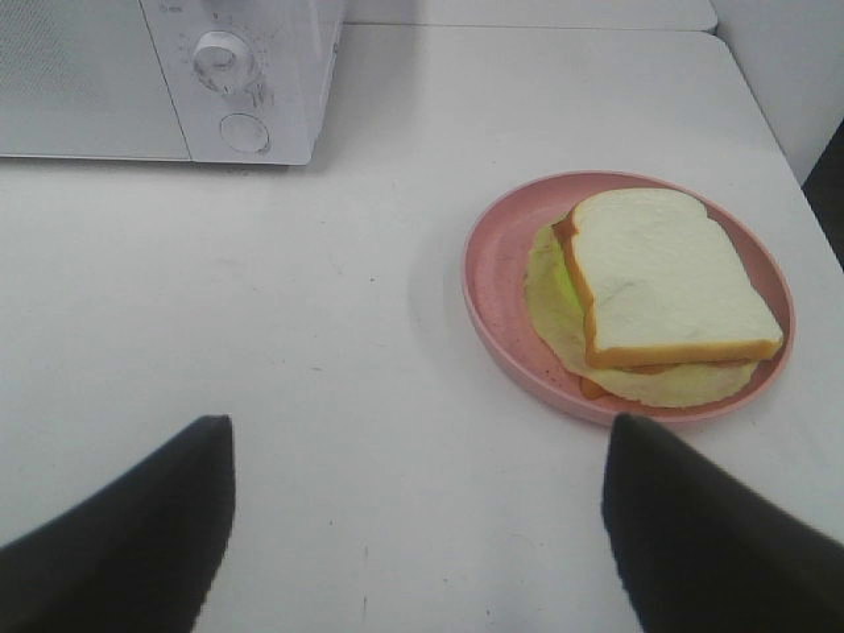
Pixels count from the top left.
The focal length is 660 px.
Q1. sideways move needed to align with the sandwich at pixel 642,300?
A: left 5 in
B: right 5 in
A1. B

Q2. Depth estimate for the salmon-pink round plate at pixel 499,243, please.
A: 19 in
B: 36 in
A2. A

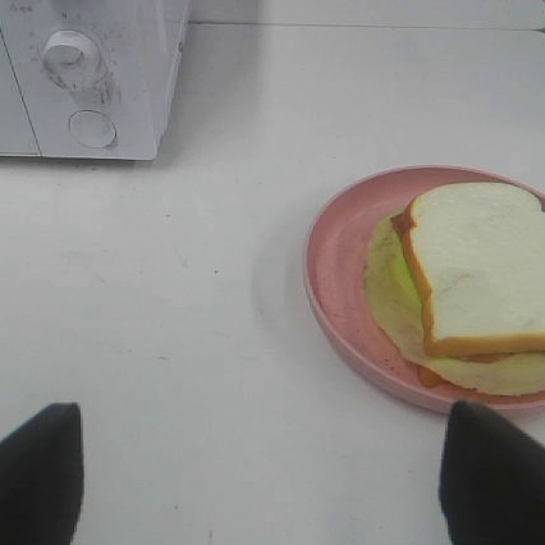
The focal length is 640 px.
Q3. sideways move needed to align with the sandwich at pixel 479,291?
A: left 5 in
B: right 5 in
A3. B

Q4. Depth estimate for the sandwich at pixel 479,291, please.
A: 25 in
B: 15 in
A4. B

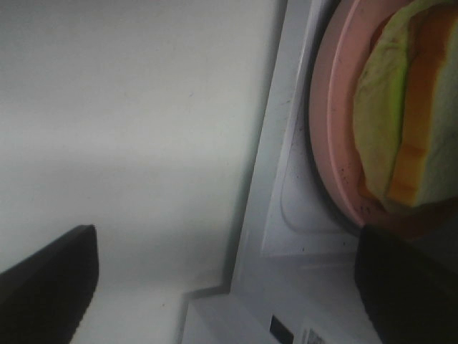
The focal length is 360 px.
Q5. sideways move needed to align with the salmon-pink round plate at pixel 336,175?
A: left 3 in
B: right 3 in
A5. B

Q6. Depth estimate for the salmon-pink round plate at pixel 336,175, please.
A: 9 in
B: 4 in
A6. A

